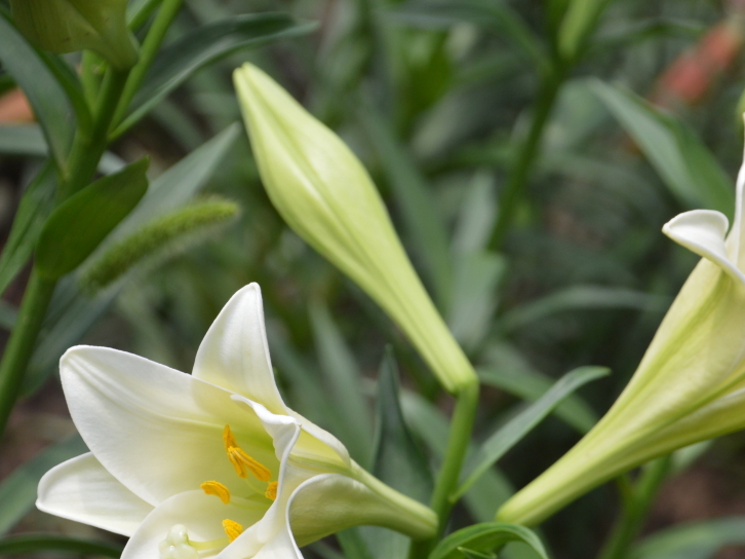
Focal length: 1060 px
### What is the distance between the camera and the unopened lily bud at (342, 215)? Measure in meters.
Depth: 0.348 meters.

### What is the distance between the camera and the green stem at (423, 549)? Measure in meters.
Depth: 0.322 meters.

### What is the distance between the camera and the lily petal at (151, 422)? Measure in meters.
Depth: 0.292 meters.

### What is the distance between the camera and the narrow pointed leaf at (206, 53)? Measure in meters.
Depth: 0.357 meters.

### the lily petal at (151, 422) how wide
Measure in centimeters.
Around 3.3 centimeters across.

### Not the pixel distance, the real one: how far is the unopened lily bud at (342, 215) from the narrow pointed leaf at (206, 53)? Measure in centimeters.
7.3 centimeters or so.

